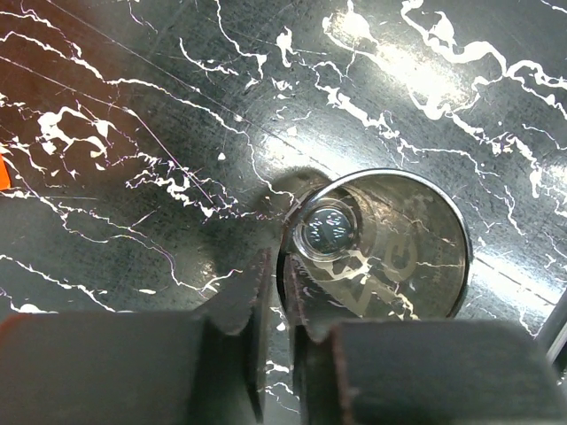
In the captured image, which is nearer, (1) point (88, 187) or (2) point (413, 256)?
(2) point (413, 256)

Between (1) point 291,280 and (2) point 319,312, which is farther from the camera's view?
(1) point 291,280

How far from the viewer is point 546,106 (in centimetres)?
25.2

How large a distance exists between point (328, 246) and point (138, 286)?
131 mm

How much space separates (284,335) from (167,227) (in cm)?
11.2

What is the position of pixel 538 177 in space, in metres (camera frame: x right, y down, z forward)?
(0.193, -0.029, 0.260)

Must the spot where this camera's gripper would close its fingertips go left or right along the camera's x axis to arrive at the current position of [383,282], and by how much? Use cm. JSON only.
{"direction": "right", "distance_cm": 6.3}

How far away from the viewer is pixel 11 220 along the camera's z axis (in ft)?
0.694

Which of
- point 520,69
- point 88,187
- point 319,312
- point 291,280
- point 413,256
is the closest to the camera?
point 319,312

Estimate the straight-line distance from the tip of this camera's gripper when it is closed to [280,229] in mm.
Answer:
88

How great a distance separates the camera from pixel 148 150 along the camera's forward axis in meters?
0.217

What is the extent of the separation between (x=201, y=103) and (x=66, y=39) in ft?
0.278

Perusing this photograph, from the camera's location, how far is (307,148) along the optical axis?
231mm

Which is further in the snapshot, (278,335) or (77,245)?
(278,335)

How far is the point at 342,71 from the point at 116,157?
155 mm

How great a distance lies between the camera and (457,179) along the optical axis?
250 millimetres

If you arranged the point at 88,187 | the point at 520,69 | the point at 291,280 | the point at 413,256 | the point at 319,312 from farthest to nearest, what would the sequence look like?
the point at 520,69, the point at 88,187, the point at 413,256, the point at 291,280, the point at 319,312

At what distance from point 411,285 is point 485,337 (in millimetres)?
165

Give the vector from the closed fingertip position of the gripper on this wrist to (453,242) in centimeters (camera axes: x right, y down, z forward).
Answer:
(8.1, -0.7, 1.2)

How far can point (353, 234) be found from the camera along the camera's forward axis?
0.796 feet

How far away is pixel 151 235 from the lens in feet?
0.738

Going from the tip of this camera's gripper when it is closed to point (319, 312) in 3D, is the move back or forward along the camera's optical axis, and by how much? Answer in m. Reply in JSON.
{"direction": "back", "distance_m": 0.066}

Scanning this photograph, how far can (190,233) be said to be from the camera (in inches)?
9.00

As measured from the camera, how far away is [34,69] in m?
0.201

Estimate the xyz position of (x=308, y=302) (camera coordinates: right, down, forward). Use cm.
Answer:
(0.6, 2.3, 9.1)

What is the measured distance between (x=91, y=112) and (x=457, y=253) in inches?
8.65

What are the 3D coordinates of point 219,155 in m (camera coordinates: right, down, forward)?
(-0.042, -0.039, 0.224)
